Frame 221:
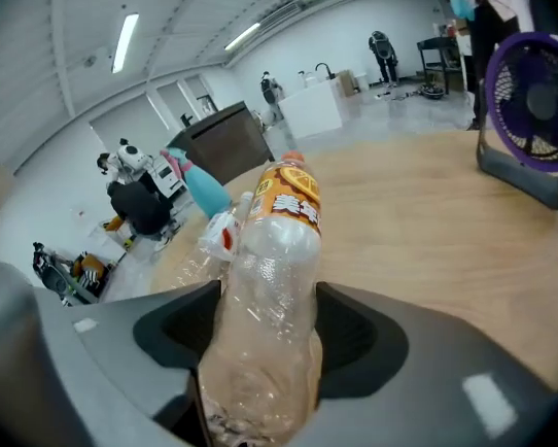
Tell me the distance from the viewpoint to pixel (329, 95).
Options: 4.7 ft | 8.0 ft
4.7 ft
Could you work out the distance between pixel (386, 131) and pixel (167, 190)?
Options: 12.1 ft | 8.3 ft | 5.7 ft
12.1 ft
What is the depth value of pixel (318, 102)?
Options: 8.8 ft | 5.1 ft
5.1 ft
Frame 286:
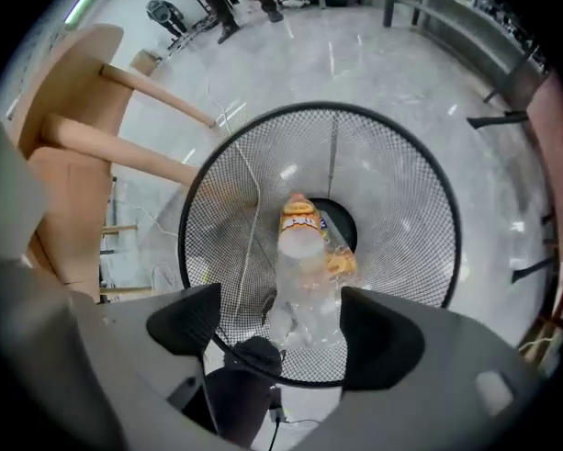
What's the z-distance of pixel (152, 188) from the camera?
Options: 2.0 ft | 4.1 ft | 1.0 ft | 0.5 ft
2.0 ft
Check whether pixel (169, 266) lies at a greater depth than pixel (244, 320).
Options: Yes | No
Yes
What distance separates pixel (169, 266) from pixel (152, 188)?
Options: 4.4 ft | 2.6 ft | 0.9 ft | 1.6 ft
1.6 ft
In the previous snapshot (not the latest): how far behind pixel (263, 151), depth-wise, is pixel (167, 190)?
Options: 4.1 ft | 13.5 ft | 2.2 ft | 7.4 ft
4.1 ft
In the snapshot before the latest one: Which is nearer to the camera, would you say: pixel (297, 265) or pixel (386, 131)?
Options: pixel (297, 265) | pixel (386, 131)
pixel (297, 265)
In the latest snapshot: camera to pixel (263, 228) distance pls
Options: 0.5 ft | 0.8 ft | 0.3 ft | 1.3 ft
1.3 ft
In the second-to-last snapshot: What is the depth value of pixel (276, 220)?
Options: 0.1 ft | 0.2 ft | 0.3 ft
0.3 ft
